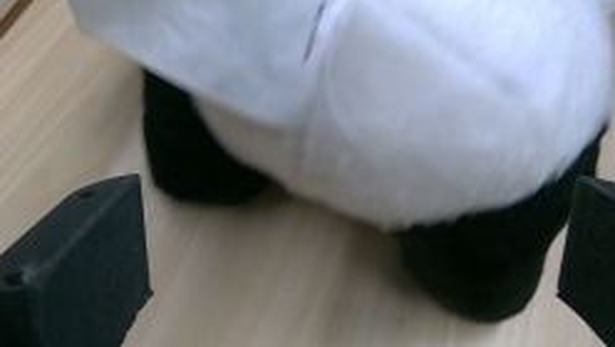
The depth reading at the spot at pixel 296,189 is 0.16 m.
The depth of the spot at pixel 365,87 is 0.13 m.
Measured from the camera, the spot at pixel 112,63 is 0.25 m away.
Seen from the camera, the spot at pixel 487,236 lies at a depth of 0.16 m.
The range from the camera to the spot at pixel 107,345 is 0.08 m.
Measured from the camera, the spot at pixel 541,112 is 0.13 m away.
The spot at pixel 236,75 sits 0.13 m from the camera.
